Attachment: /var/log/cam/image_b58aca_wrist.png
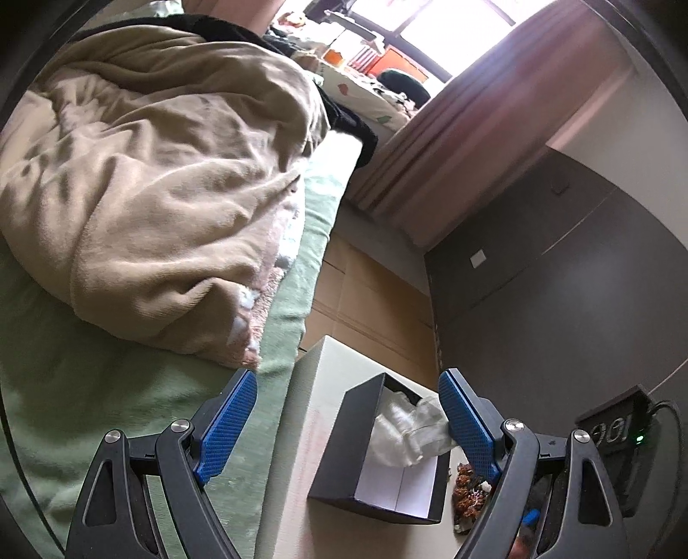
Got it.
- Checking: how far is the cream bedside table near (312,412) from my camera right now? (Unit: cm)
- I'd say 22.0 cm.
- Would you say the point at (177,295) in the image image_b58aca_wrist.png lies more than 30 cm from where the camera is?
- No.
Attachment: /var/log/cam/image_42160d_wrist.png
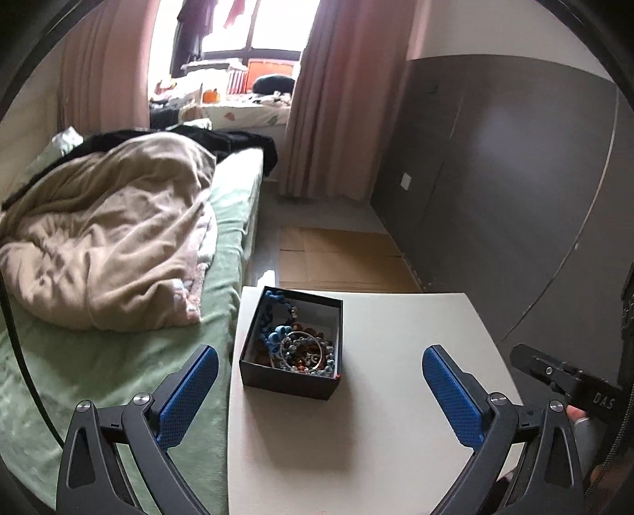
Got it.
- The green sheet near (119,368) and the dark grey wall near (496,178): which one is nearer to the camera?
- Going with the green sheet.
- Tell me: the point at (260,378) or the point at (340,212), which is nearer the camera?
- The point at (260,378), I think.
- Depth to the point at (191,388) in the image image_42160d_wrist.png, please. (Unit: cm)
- Maybe 7.9 cm.
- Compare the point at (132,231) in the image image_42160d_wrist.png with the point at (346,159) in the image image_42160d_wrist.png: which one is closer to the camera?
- The point at (132,231) in the image image_42160d_wrist.png is closest.
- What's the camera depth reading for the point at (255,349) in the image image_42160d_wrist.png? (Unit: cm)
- 27.0 cm.
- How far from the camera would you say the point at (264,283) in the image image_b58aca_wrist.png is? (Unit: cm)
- Its depth is about 25.8 cm.
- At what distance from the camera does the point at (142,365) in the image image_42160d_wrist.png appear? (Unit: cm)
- About 23.6 cm from the camera.
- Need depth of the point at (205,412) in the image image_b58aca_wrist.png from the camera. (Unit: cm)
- Roughly 7.8 cm from the viewpoint.
